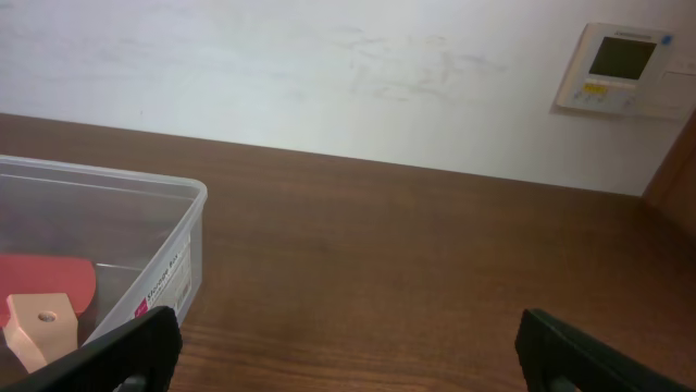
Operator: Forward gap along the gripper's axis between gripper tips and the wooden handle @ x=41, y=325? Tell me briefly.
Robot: Still 10.3 centimetres.
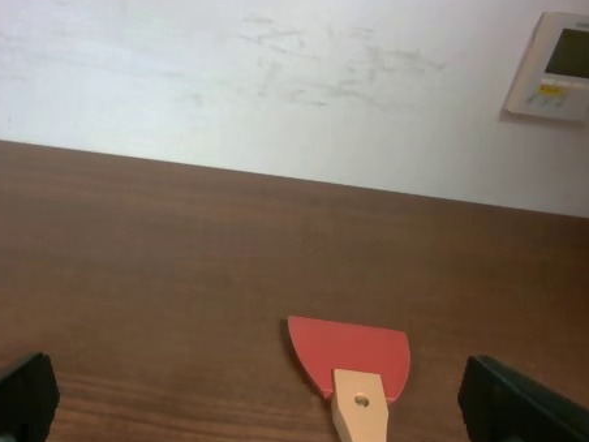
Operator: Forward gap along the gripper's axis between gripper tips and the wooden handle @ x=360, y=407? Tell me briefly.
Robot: Still 13.0 centimetres.
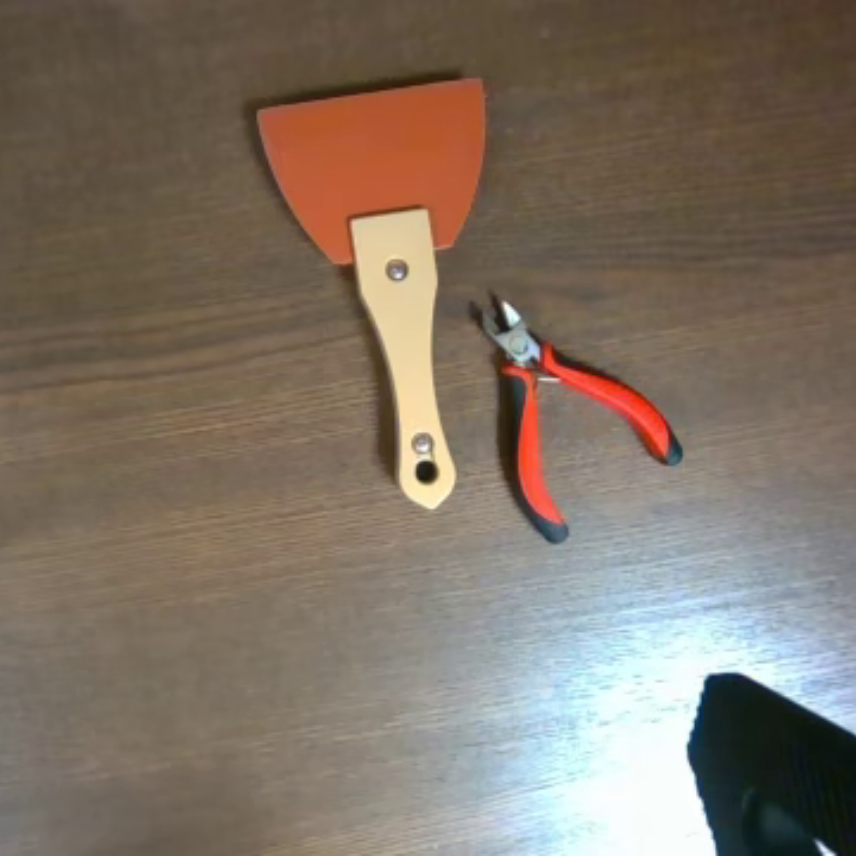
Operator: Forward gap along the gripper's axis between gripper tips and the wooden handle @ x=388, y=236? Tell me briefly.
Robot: Still 26.6 centimetres.
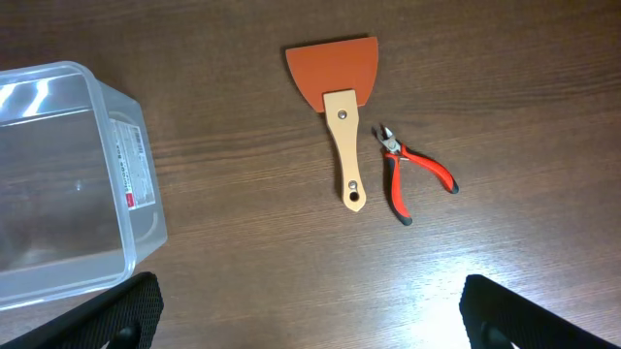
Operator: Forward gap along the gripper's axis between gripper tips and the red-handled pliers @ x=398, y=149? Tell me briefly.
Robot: Still 25.4 centimetres.
